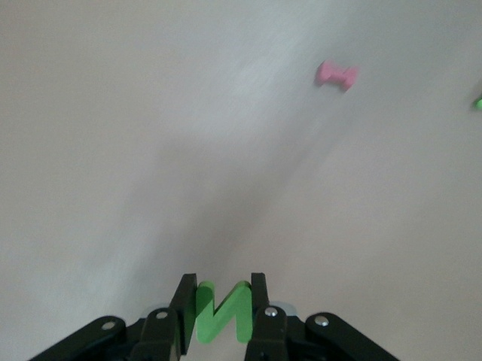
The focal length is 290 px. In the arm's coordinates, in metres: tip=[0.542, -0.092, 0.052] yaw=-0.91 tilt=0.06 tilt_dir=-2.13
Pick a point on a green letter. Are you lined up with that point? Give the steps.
Green letter: at (221, 312)
Spot straight below the gripper: (223, 287)
Gap right in the image ≈ 0.000 m
Gap up in the image ≈ -0.005 m
Image right, in the arm's axes = (cos(yaw), sin(yaw)) = (cos(-0.91), sin(-0.91)) = (0.614, -0.790)
Image up, in the arm's axes = (-sin(yaw), cos(yaw)) = (0.790, 0.614)
Move = gap right × image right + gap up × image up = 0.000 × (0.614, -0.790) + (-0.005) × (0.790, 0.614) = (-0.004, -0.003) m
New position = tip + move = (0.542, -0.092) + (-0.004, -0.003) = (0.538, -0.095) m
Length of the move = √((-0.004)² + (-0.003)²) = 0.005 m
Lined up (within 0.02 m)? 0.005 < 0.02, so yes
